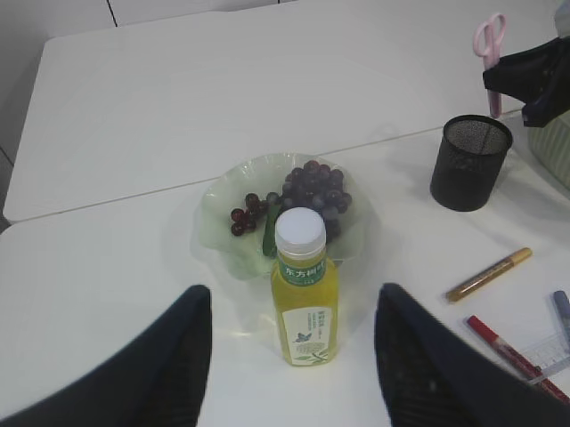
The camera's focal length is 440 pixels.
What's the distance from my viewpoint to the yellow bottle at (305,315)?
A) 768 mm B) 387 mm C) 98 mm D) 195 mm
B
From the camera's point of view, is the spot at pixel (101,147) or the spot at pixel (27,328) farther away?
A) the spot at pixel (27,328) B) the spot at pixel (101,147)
B
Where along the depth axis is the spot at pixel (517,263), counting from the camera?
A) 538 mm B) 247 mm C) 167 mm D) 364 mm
A
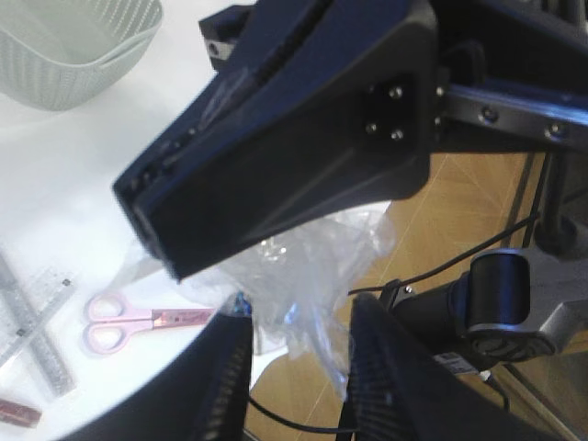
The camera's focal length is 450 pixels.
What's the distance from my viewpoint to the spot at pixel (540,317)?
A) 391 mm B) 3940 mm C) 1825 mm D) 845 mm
A
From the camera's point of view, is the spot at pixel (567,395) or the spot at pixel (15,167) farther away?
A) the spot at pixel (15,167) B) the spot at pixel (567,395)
B
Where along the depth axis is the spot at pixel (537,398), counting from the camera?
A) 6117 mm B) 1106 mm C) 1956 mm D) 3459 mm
C
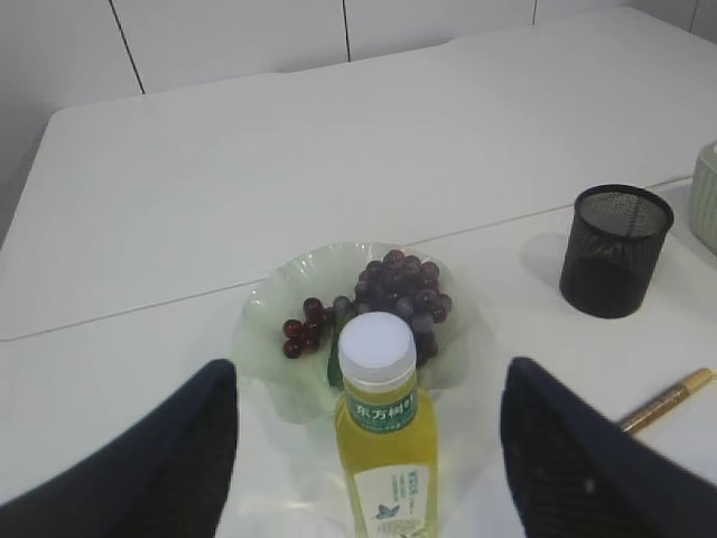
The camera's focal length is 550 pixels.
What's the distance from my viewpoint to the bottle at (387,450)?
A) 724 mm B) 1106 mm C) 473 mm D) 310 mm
D
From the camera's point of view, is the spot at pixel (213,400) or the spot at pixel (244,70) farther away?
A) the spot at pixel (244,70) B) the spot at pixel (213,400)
A
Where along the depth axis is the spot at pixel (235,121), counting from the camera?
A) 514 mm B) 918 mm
B
